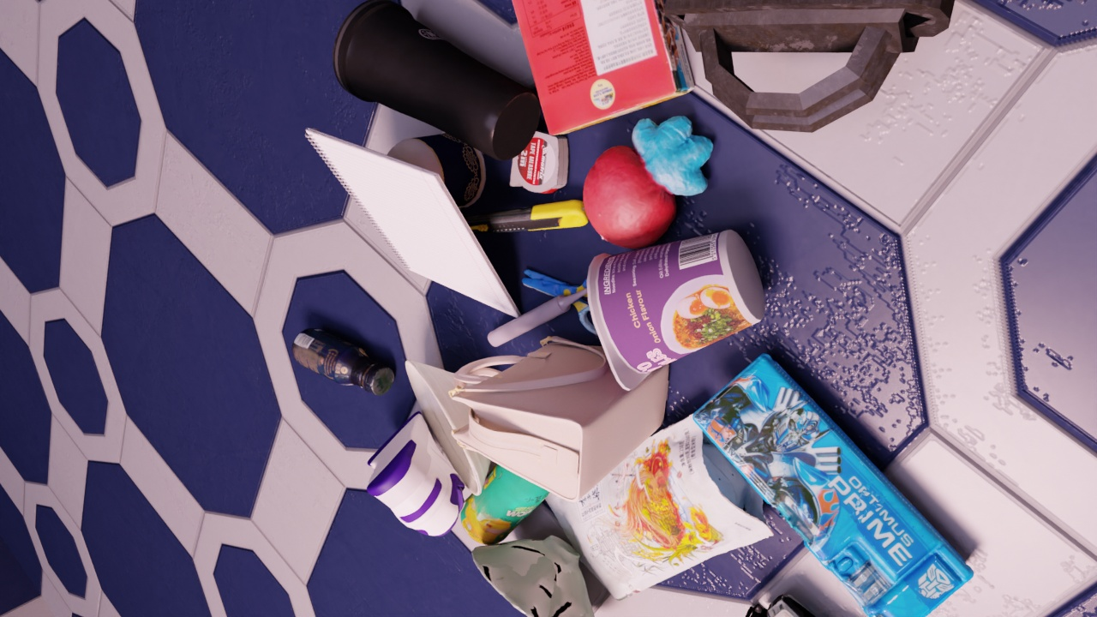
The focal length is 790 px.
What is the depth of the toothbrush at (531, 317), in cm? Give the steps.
Opposite edges: (489, 342), (586, 290)
Actual size across the view ≈ 11.7 cm
Apparent size = sqrt((586 - 489)^2 + (342 - 290)^2) = 110 px
Depth = focal length * actual size / apparent size = 790 * 11.7 / 110 = 84.0 cm
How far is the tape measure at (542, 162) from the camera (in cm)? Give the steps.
Opposite edges: (539, 132), (539, 193)
Actual size across the view ≈ 6.2 cm
Apparent size = 193 - 132 = 61 px
Depth = focal length * actual size / apparent size = 790 * 6.2 / 61 = 80.3 cm
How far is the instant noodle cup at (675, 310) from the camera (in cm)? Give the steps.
Opposite edges: (596, 331), (757, 267)
Actual size across the view ≈ 15.3 cm
Apparent size = sqrt((757 - 596)^2 + (331 - 267)^2) = 173 px
Depth = focal length * actual size / apparent size = 790 * 15.3 / 173 = 69.9 cm
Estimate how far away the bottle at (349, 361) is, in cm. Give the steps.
Opposite edges: (294, 338), (392, 385)
Actual size across the view ≈ 14.6 cm
Apparent size = sqrt((392 - 294)^2 + (385 - 338)^2) = 109 px
Depth = focal length * actual size / apparent size = 790 * 14.6 / 109 = 105.8 cm
